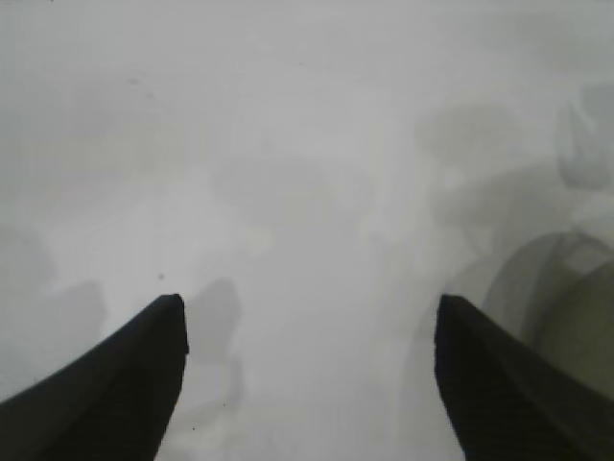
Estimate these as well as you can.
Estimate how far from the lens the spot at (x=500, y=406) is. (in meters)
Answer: 0.089 m
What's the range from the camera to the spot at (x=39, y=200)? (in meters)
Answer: 0.227 m
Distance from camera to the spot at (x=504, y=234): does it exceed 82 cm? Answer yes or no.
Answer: no
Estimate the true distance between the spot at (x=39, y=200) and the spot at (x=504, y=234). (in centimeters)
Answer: 28.5 cm
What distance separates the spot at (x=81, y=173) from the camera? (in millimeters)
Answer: 237 mm
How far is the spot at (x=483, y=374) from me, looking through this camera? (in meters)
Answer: 0.097 m
